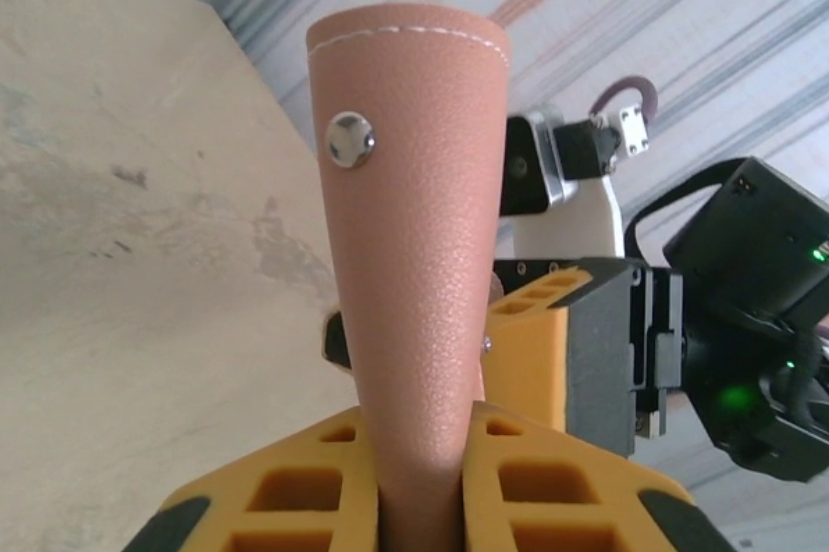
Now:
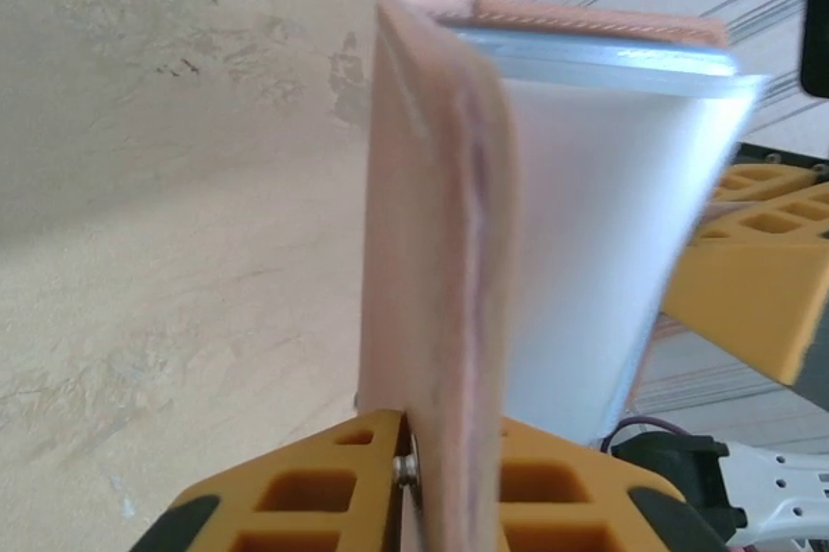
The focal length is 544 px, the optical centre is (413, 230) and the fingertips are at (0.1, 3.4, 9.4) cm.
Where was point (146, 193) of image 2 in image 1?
[82, 369]
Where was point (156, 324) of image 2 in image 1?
[93, 497]
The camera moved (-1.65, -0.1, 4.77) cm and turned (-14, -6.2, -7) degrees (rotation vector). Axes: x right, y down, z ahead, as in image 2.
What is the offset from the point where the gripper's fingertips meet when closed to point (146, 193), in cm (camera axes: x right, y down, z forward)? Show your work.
Same point in image 1: (82, 369)
Lens distortion: small, but there's too little parallax to triangulate reliably
Estimated depth ≈ 28.9 cm
Right of the camera = (x - centre x) * depth / focal length = (146 - 413) * 28.9 / 544 = -14.2 cm
Down from the camera = (y - centre y) * depth / focal length = (193 - 230) * 28.9 / 544 = -2.0 cm
Offset = (right, down, depth) - fingertips = (-14.2, -2.0, 28.9) - (0.1, 3.4, 9.4) = (-14.3, -5.4, 19.5) cm
Between the fingers? no
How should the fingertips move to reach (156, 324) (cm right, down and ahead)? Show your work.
Same point in image 1: (93, 497)
Lens distortion: small, but there's too little parallax to triangulate reliably
Estimated depth ≈ 26.8 cm
Right of the camera ≈ -12.8 cm
Down from the camera ≈ 4.7 cm
Offset = (right, down, depth) - fingertips = (-12.8, 4.7, 26.8) - (0.1, 3.4, 9.4) = (-12.9, 1.3, 17.4) cm
Between the fingers? no
